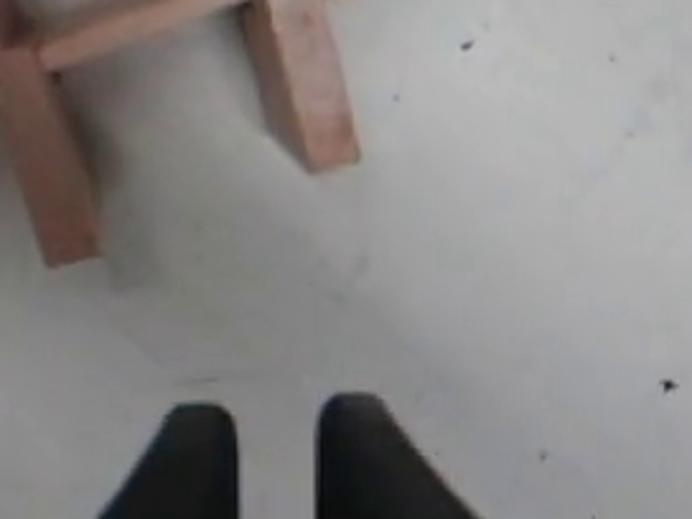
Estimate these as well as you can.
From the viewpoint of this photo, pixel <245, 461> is 7.0 inches away.
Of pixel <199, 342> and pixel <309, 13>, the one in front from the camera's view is pixel <309, 13>.
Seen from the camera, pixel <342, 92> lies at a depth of 5.6 inches.
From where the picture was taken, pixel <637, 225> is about 7.0 inches away.
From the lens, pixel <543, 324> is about 7.1 inches away.
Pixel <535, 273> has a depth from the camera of 7.0 inches.
